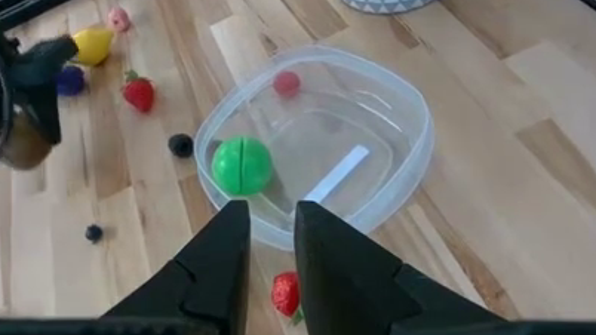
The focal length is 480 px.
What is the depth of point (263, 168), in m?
0.387
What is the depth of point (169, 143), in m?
0.463
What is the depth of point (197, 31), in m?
0.569
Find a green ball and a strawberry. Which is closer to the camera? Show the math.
Green ball: pixel (240, 157), depth ~ 37.7 cm
Strawberry: pixel (280, 291), depth ~ 33.2 cm
Compare the depths: 33.2 < 37.7
Closer to the camera: strawberry
